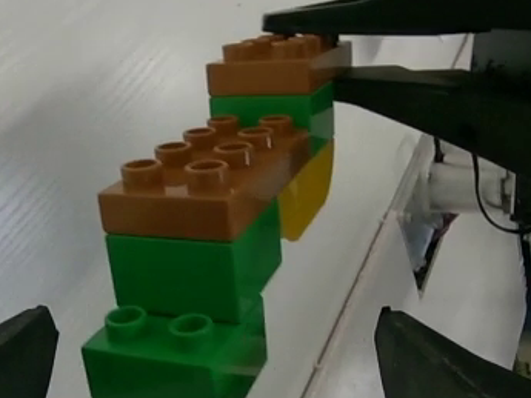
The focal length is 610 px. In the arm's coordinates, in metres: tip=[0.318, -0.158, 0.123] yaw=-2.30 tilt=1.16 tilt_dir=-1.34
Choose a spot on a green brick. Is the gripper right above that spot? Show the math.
Green brick: at (180, 375)
Spot straight below the gripper: (212, 324)
Error right in the picture ≈ -0.029 m
Error up in the picture ≈ -0.005 m
Picture right, in the arm's axes = (cos(yaw), sin(yaw)) = (cos(-2.30), sin(-2.30)) = (-0.666, -0.746)
Picture up, in the arm's axes = (-sin(yaw), cos(yaw)) = (0.746, -0.666)
Move = error right · picture right + error up · picture up = -0.029 · (-0.666, -0.746) + (-0.005) · (0.746, -0.666) = (0.016, 0.025) m
Target = tip + move = (0.318, -0.158) + (0.016, 0.025) = (0.334, -0.133) m
Length of the move = √(0.016² + 0.025²) = 0.030 m
Lined up (within 0.02 m)? 0.030 ≥ 0.02, so no
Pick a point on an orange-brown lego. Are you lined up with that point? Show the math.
Orange-brown lego: at (267, 65)
Spot straight below the gripper: (212, 324)
Error right in the picture ≈ 0.027 m
Error up in the picture ≈ 0.070 m
Picture right, in the arm's axes = (cos(yaw), sin(yaw)) = (cos(-2.30), sin(-2.30)) = (-0.666, -0.746)
Picture up, in the arm's axes = (-sin(yaw), cos(yaw)) = (0.746, -0.666)
Move = error right · picture right + error up · picture up = 0.027 · (-0.666, -0.746) + 0.070 · (0.746, -0.666) = (0.034, -0.067) m
Target = tip + move = (0.318, -0.158) + (0.034, -0.067) = (0.352, -0.225) m
Length of the move = √(0.034² + (-0.067)²) = 0.075 m
Lined up (within 0.02 m)? 0.075 ≥ 0.02, so no
